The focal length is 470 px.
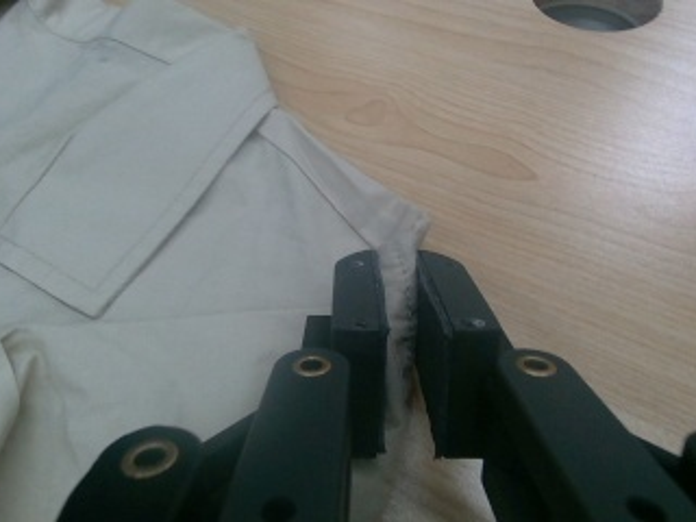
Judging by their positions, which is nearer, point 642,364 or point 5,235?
point 642,364

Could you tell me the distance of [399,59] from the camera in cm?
17.5

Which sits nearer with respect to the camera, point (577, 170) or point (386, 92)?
point (577, 170)

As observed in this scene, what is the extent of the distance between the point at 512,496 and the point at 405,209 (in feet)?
0.230

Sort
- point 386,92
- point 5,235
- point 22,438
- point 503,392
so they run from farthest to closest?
1. point 386,92
2. point 5,235
3. point 22,438
4. point 503,392

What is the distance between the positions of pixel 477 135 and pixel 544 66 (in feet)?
0.147

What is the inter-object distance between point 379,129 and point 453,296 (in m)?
0.089

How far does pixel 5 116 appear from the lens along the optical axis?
0.162m

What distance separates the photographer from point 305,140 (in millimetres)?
145

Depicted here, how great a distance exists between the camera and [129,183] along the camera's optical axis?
0.140 metres

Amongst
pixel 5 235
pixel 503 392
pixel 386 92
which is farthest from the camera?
pixel 386 92

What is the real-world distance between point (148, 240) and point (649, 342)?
0.130 meters

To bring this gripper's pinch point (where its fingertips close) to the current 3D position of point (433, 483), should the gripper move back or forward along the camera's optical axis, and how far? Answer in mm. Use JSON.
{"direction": "back", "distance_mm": 21}

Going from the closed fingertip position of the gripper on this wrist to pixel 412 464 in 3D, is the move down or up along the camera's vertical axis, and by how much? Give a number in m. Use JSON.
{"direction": "down", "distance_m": 0.031}

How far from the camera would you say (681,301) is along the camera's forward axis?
0.115 metres

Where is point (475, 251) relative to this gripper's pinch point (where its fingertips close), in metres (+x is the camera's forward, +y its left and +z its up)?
(0.015, -0.024, 0.009)

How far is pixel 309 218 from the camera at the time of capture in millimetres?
117

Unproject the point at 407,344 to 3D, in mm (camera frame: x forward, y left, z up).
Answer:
(93, -12, -16)

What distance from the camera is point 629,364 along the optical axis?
0.107 metres

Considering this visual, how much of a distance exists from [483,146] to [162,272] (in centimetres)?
10.2

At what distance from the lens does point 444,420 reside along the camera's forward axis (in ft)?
0.245

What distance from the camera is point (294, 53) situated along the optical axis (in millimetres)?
182

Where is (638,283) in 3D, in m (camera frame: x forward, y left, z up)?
(0.118, -0.074, -0.006)

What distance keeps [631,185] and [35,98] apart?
0.197 metres

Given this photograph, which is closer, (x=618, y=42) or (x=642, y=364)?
(x=642, y=364)

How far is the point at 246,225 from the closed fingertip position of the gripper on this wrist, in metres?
0.042

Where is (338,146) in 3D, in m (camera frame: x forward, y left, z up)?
(0.152, 0.003, 0.037)
